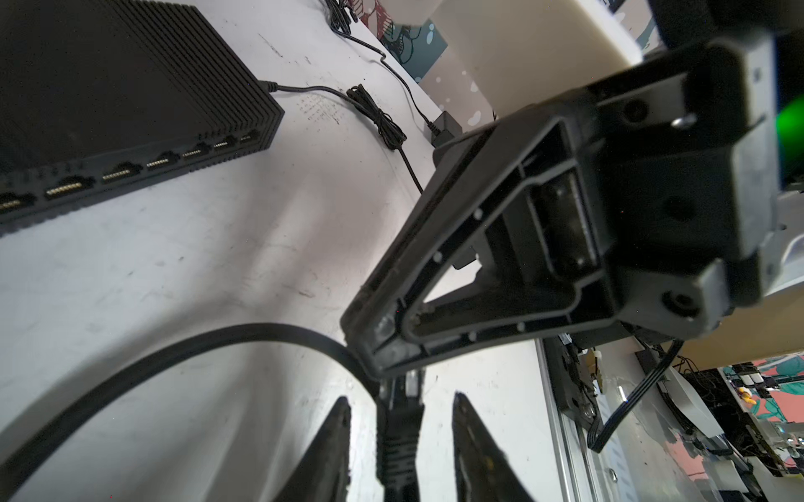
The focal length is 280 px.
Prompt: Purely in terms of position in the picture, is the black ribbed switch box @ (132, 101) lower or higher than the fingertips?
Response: higher

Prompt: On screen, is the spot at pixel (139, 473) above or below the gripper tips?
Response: below

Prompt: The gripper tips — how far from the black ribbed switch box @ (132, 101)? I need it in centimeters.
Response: 14.0

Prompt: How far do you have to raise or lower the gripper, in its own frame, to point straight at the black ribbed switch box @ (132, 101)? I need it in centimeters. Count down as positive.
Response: -8.5

